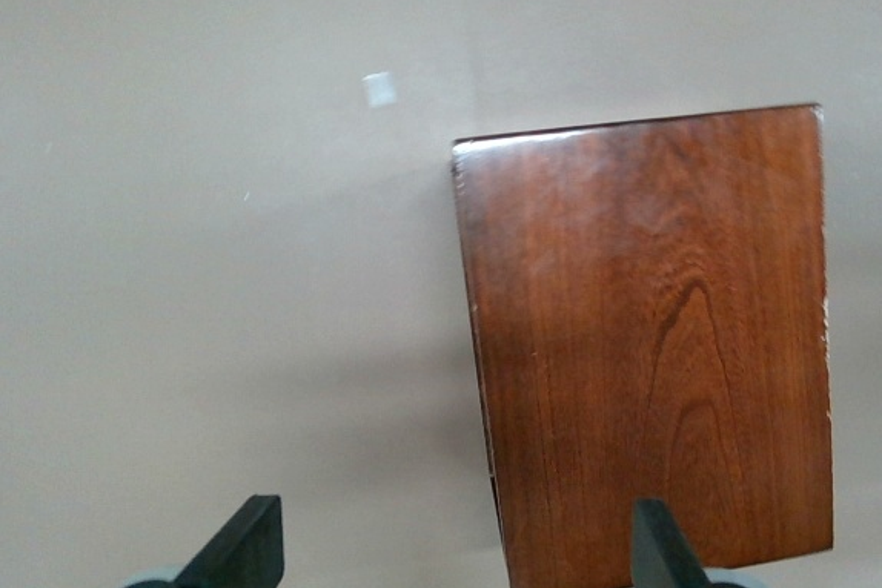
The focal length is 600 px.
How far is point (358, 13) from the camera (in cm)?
56.8
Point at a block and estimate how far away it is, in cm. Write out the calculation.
Location: (647, 277)
Edge pixels: (478, 373), (825, 337)
Size in pixels = sqrt((825 - 478)^2 + (373 - 337)^2) = 349 px
Physical size ≈ 25.6 cm
Distance from the camera = focal length * physical size / size in pixels = 600 * 25.6 / 349 = 44.0 cm
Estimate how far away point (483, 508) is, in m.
0.65
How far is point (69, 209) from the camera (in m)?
0.57
